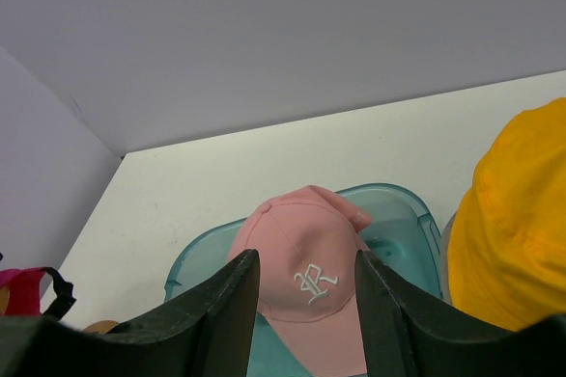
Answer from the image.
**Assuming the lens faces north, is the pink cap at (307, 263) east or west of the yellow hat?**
west

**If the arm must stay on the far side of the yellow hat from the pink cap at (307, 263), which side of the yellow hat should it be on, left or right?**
right

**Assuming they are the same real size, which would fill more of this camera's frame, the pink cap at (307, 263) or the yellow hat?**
the yellow hat

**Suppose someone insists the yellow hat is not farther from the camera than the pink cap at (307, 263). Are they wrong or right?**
right

